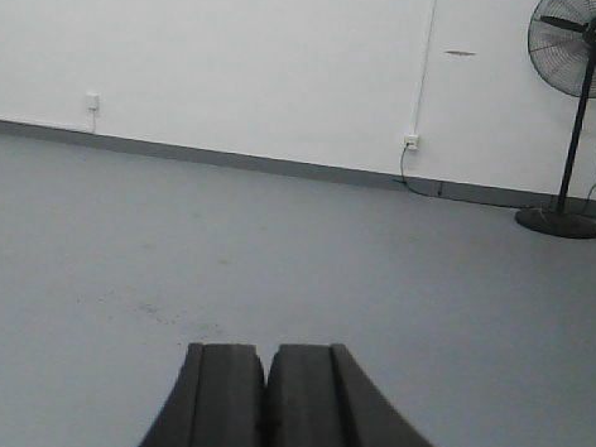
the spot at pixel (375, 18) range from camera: 344.1 cm
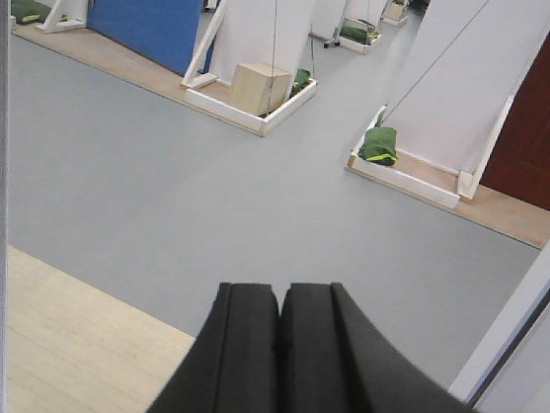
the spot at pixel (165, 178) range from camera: 216.8 cm
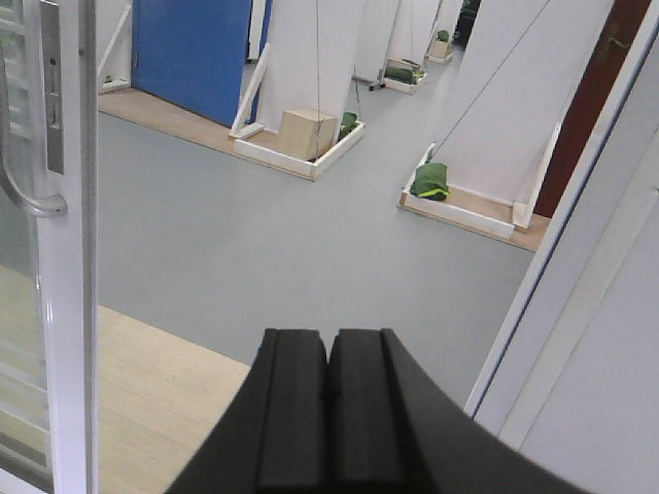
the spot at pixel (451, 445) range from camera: 7.2 cm
